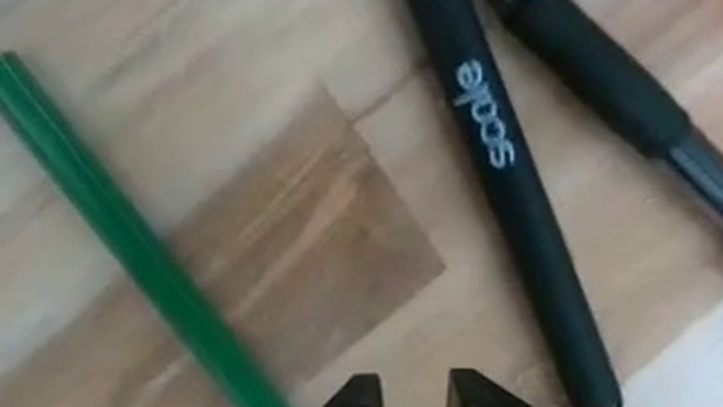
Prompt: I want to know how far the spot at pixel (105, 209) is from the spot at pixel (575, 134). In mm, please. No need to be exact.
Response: About 86 mm, straight-line.

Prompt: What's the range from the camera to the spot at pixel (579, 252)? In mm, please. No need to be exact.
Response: Roughly 144 mm from the viewpoint.

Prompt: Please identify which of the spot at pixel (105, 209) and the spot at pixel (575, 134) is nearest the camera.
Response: The nearer one is the spot at pixel (105, 209).

